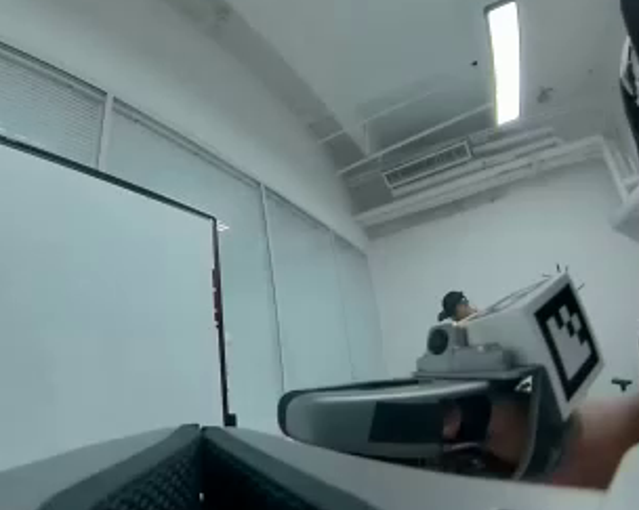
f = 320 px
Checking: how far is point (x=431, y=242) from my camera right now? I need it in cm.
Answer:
402.5 centimetres.
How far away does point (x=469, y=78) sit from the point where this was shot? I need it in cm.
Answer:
294.8 centimetres.
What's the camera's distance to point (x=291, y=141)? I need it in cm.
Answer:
279.6 centimetres.
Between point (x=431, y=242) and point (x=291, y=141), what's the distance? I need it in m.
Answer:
2.176 metres.
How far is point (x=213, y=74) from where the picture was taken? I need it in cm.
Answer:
193.4 centimetres.
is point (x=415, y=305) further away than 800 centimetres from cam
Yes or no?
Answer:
No.
